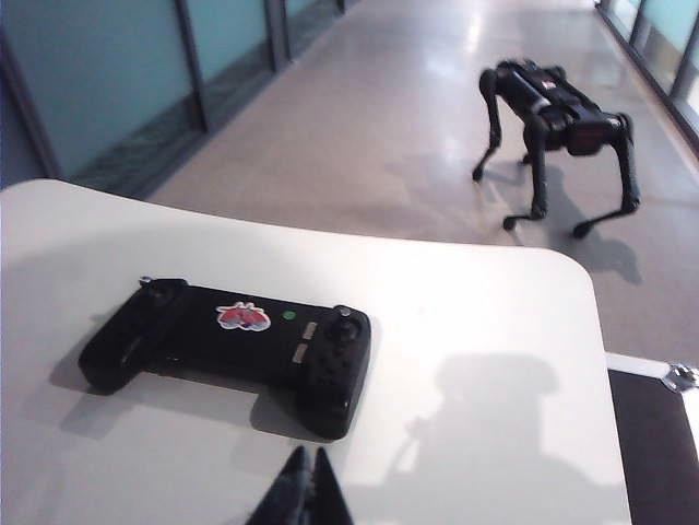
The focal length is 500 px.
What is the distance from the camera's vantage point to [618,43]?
3.671 m

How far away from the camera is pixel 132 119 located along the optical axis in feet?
6.158

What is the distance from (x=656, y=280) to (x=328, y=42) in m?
3.022

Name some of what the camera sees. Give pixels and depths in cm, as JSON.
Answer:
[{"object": "robot dog", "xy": [557, 120], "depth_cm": 148.4}, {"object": "remote control", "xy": [230, 348], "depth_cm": 39.5}, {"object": "white worktop", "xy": [481, 328], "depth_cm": 44.7}]

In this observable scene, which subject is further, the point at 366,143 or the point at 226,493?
the point at 366,143

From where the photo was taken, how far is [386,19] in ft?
14.061

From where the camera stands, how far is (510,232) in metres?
1.785

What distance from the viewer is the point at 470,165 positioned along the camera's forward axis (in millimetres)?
2199

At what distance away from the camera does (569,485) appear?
33.3 cm

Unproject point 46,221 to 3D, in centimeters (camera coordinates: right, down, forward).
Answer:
(-36.5, -4.6, 58.9)

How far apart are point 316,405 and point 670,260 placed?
168.6 cm

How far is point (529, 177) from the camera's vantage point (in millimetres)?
2104

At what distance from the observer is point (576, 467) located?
13.50 inches

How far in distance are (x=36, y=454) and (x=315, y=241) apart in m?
0.316

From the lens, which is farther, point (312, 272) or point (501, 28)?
point (501, 28)

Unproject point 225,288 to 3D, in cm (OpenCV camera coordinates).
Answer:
(-13.0, 2.7, 49.5)

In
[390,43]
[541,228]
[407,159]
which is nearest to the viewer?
[541,228]

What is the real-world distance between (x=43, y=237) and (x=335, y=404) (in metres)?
0.424
